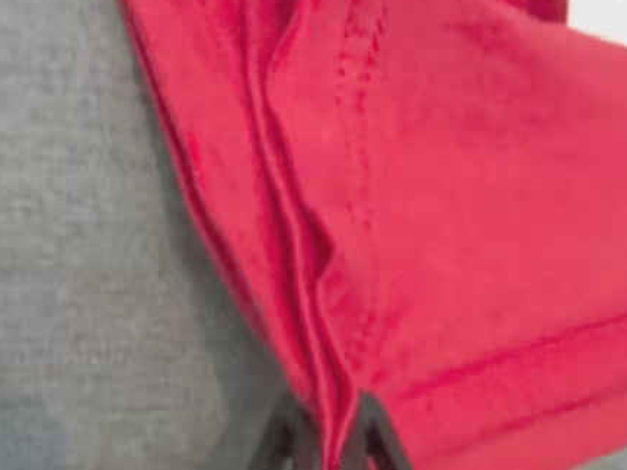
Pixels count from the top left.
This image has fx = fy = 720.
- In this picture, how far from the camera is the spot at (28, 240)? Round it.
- 10 centimeters
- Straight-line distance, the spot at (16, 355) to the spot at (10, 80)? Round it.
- 4 centimeters
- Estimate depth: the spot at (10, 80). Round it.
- 10 centimeters
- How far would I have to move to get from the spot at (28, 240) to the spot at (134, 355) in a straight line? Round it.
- 2 centimeters
